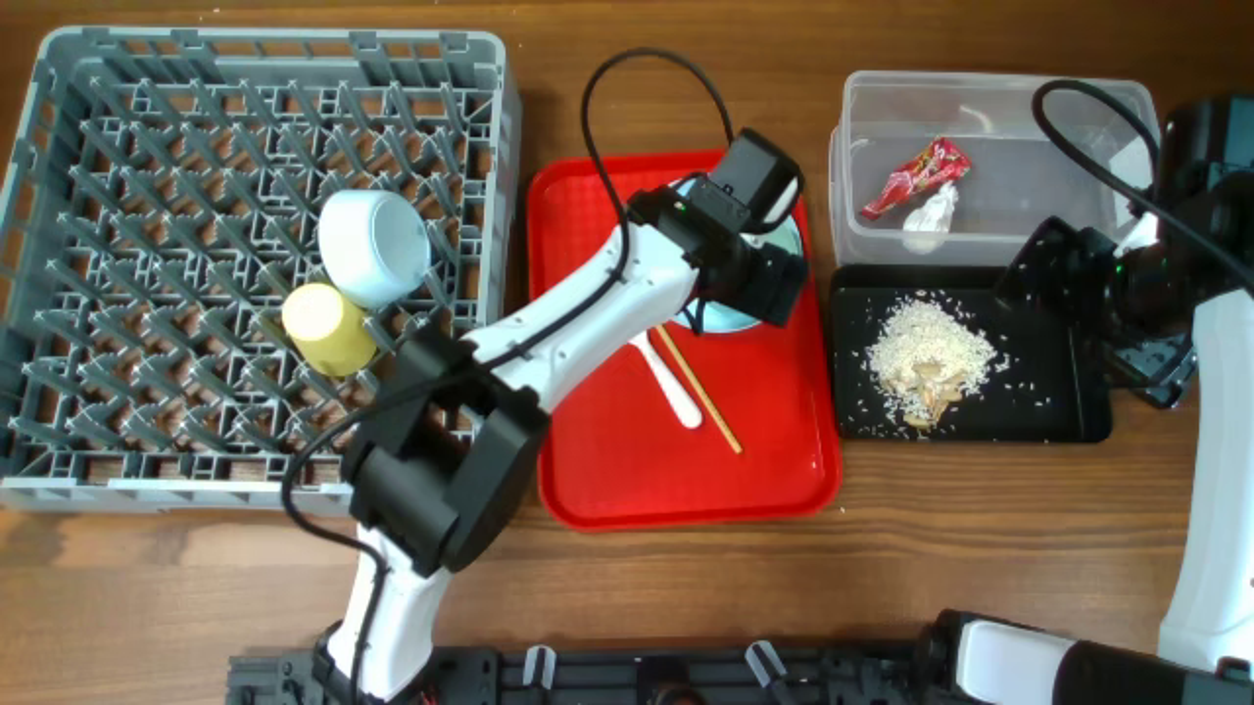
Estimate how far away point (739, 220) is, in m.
0.67
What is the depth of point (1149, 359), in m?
0.59
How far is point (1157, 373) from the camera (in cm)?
58.9
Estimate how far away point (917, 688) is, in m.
0.73
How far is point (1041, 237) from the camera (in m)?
0.62
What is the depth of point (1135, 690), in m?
0.41
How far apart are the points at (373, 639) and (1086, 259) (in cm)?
54.9
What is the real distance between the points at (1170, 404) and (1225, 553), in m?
0.23
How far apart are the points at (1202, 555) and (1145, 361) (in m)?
0.20
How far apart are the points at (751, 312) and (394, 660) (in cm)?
40.1
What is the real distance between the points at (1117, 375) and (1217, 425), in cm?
18.4
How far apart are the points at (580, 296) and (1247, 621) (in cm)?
36.7
